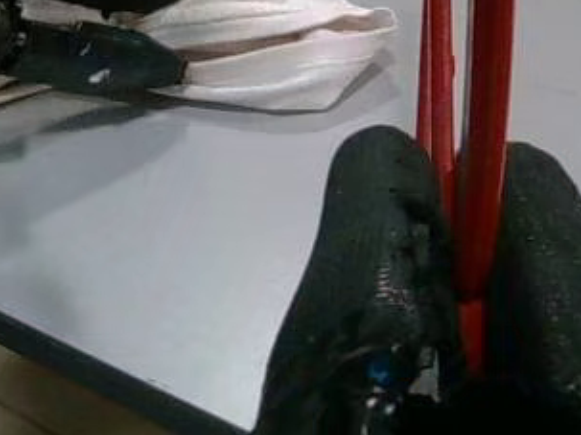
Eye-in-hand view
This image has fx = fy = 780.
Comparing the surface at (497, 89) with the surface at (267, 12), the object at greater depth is the surface at (267, 12).
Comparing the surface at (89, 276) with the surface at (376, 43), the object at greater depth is the surface at (376, 43).
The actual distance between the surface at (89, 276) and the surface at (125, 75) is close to nine centimetres.
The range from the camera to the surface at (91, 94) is thirty-three centimetres.
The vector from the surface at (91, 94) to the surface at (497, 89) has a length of twenty-eight centimetres.
